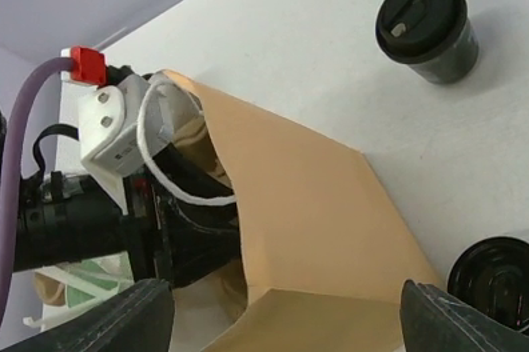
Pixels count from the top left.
The sideways correction needed to align the end effector with the brown paper bag located at (330, 250) is 0.033 meters to the right.
Distance from the claw tips to the black lid located at (501, 276) is estimated at 0.347 meters.
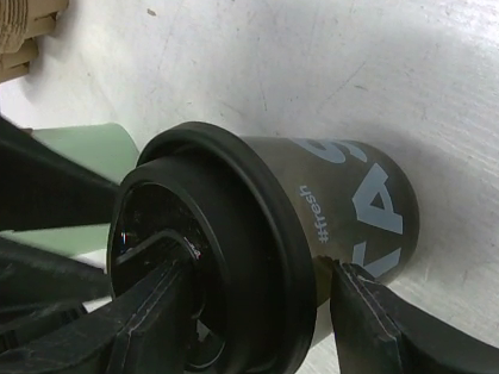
The sideways correction needed to align the end effector with the brown cup carrier located at (1, 0) is 0.211 meters to the left.
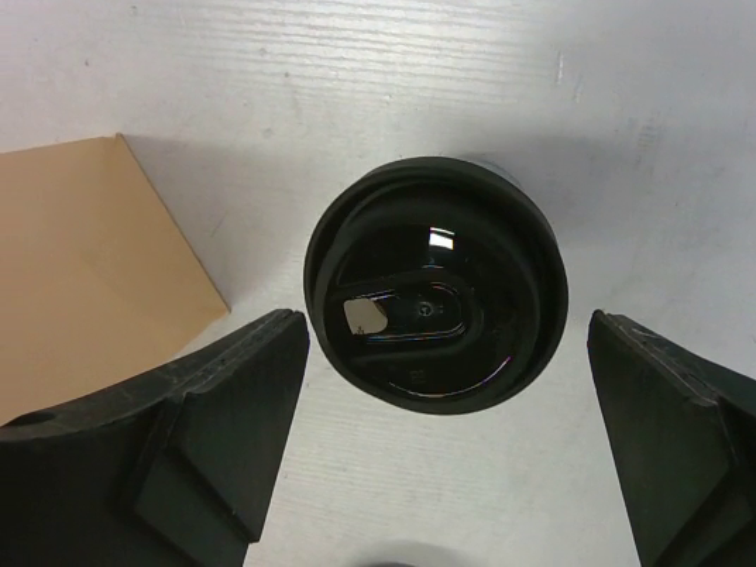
The sideways correction needed to align the end effector with the brown paper bag located at (105, 288) is 0.146 meters to the left.
